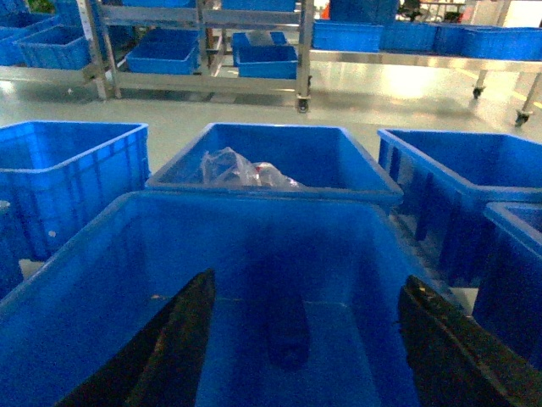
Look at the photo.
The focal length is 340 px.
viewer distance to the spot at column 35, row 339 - 25.6 cm
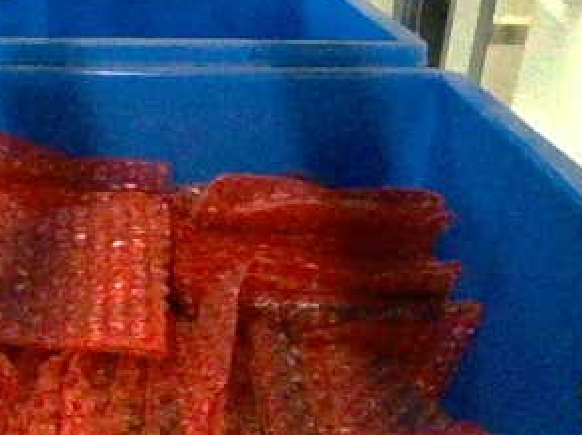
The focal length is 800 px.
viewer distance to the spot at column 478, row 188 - 43.2 cm
